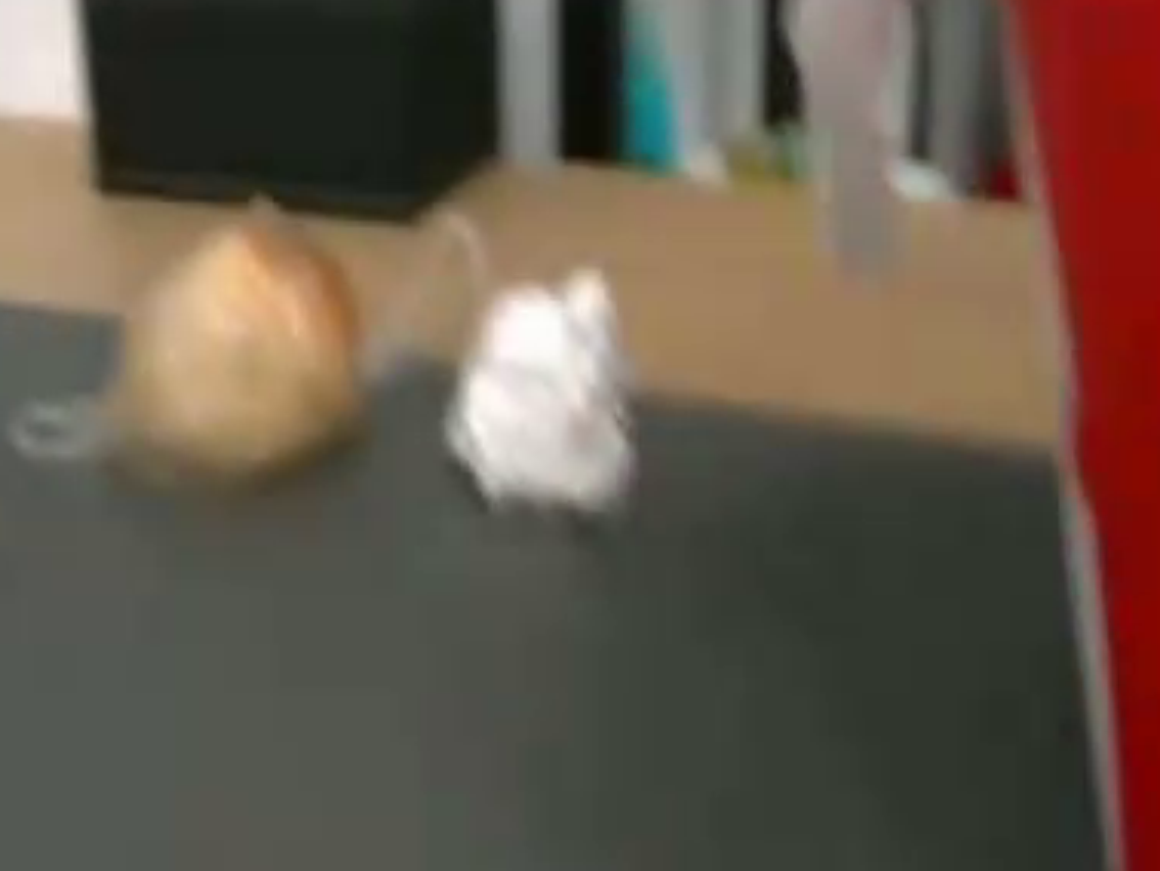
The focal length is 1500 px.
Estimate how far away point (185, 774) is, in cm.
39.4
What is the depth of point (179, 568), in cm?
47.8
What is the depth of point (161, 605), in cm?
45.8
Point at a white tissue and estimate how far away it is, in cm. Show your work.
Location: (544, 409)
Edge pixels: (458, 391), (627, 391)
Size in pixels = 627 - 458 = 169 px
Real size ≈ 5.7 cm
Depth = focal length * real size / size in pixels = 1500 * 5.7 / 169 = 50.6 cm
